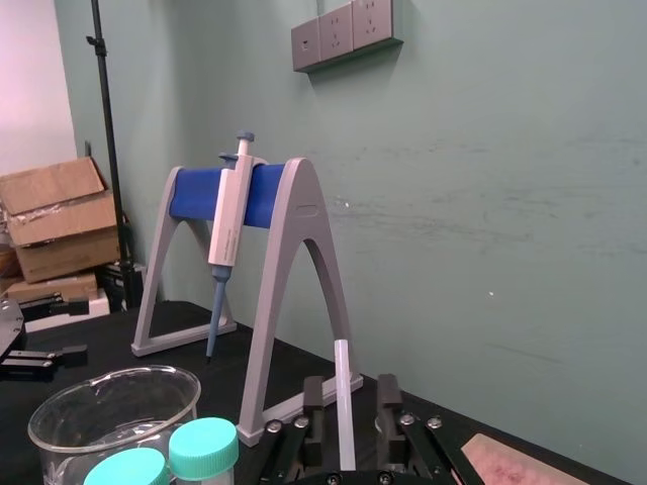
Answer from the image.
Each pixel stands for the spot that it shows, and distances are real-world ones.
<question>What distance separates pixel column 301, row 327 from pixel column 496, row 230?</question>
<answer>0.566 m.</answer>
<question>I want to know how far pixel column 274, row 209 is from the camera.</question>
<answer>0.392 m.</answer>
<question>I'm trying to figure out if pixel column 496, row 230 or pixel column 262, row 329 is closer to the camera. Which?</question>
<answer>Pixel column 262, row 329.</answer>
<question>What is the true 3D distance from pixel column 217, row 159 to pixel column 274, row 209?</question>
<answer>0.897 m.</answer>
<question>Looking at this photo, is pixel column 574, row 296 or pixel column 5, row 130 farther from where the picture was taken?</question>
<answer>Pixel column 5, row 130.</answer>
<question>Quick one: depth of pixel column 217, row 159?</question>
<answer>1.210 m.</answer>
<question>So is pixel column 301, row 327 further from the camera than 2 m, would you say?</question>
<answer>No.</answer>
